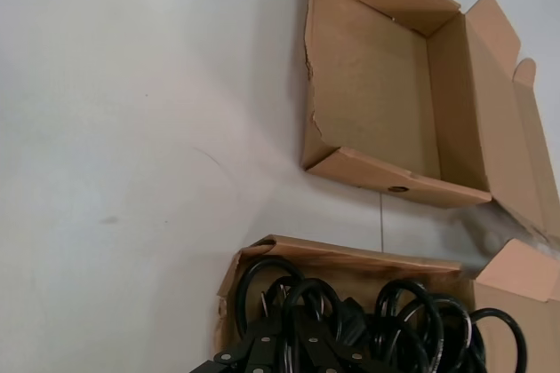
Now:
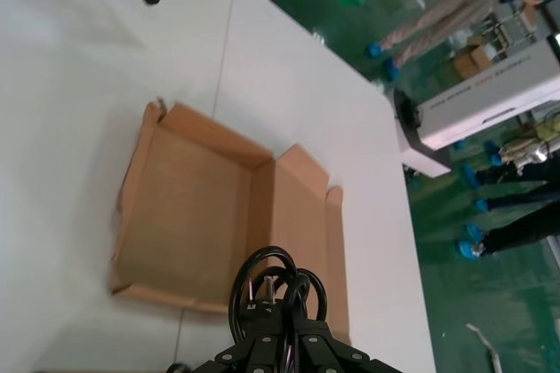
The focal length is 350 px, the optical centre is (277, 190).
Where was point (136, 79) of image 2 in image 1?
out of view
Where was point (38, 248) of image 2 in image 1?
[221, 115]
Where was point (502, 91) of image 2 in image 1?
out of view
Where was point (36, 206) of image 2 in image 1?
[210, 69]
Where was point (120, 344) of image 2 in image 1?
[322, 228]
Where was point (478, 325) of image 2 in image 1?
out of view
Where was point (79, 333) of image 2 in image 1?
[279, 213]
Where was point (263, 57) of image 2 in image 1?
out of view
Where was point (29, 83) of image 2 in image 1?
out of view
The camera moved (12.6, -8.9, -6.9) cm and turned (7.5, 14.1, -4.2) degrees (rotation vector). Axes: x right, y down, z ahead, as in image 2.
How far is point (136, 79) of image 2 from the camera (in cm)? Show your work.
Match in image 1: out of view, so can't triangulate
Depth ≈ 48.4 cm
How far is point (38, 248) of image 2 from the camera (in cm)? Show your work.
Match in image 1: (221, 115)
Lens distortion: small
Corrected for the turn = (221, 115) rotated by (-7.5, -14.1, 4.2) degrees = (134, 151)
Shift in y = 151 - 248 = -97 px
Pixels from centre = 151 - 190 = -39 px
Depth = (focal length × move down - pixels from centre × move ahead) / shift = (350 × (-8.9) - (-39) × (-6.9)) / (-97) = (-3115 - 269.1) / (-97) = -3384.1 / (-97) = 34.9 cm
